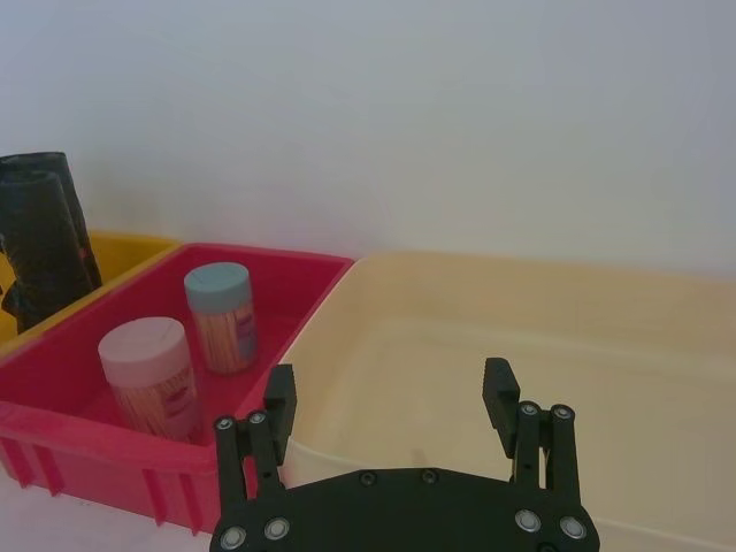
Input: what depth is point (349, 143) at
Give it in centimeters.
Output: 38.6 cm
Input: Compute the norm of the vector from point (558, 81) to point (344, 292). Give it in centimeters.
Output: 22.4 cm
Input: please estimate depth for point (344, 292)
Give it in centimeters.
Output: 35.9 cm
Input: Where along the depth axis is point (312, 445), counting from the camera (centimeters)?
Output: 30.4 cm
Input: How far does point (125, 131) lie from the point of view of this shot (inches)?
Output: 16.7 in
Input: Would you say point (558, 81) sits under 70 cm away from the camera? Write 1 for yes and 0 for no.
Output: 1
